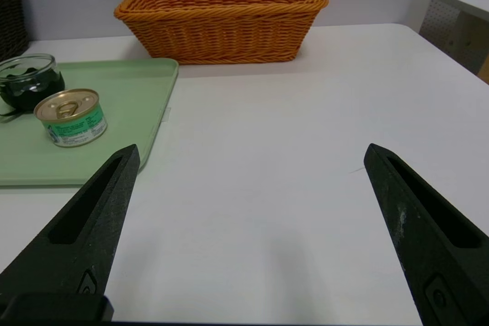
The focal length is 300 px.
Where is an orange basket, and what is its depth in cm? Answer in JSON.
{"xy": [218, 32], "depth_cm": 40.9}
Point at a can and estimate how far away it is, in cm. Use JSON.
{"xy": [71, 117], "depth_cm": 29.1}
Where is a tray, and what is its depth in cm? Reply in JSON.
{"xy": [132, 92], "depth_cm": 39.9}
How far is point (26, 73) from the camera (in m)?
0.362
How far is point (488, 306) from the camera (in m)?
0.060
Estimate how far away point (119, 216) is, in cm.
9.9
